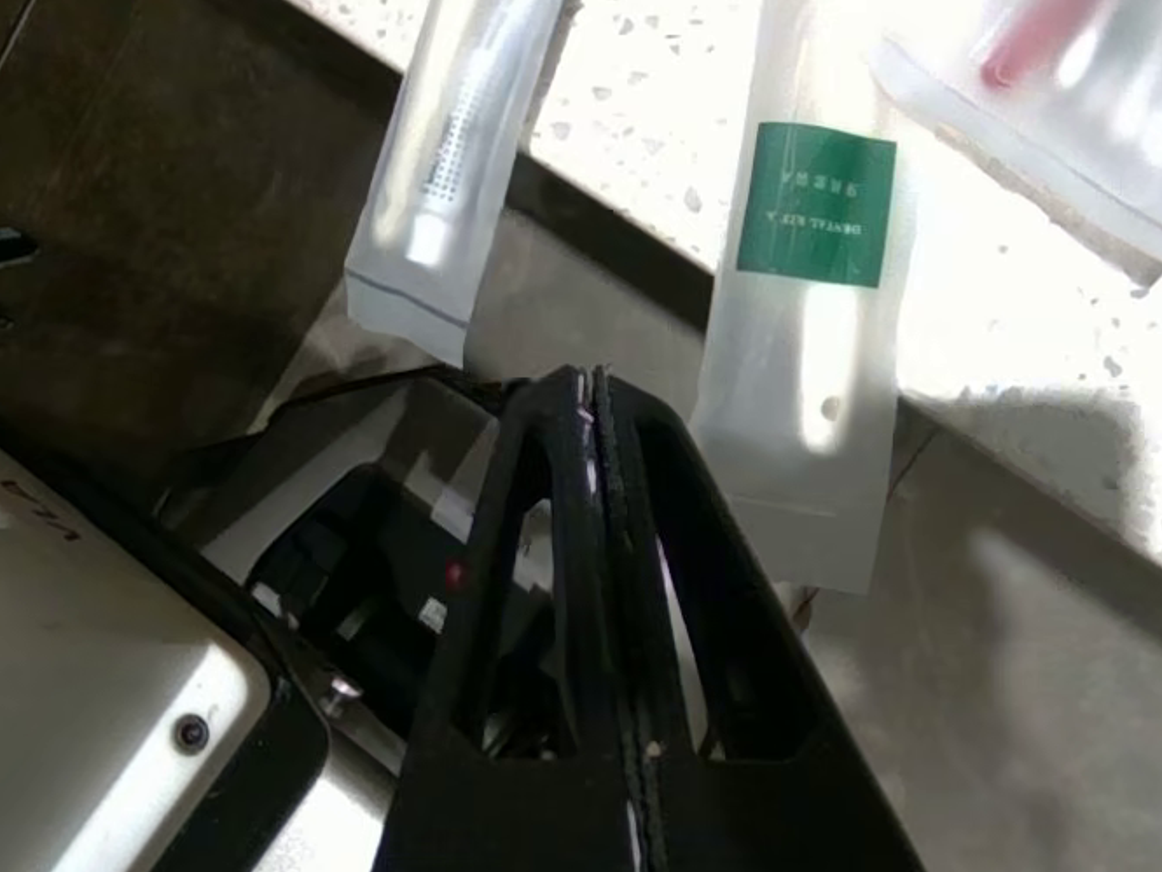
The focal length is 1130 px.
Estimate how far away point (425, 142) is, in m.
0.242
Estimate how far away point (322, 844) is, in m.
0.305
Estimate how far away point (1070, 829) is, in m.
0.995
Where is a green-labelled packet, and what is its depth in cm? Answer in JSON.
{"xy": [809, 261], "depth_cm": 21.7}
